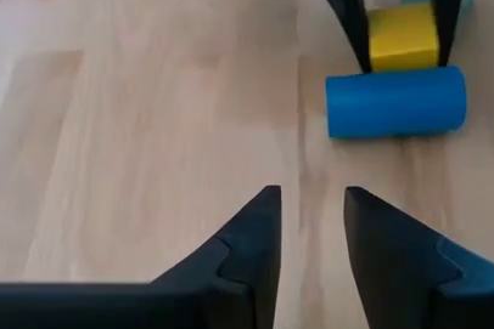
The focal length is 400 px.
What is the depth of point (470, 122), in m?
0.20
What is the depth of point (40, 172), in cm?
22.0
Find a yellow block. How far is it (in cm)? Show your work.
Position in the image: (402, 26)
Edges: (370, 41), (436, 34)
Apparent span = √((436 - 370)² + (41 - 34)²) = 66 px
Actual span ≈ 3.0 cm
Depth = focal length · actual span / apparent span = 400 · 3.0 / 66 = 18.2 cm
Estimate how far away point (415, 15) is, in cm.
18.7
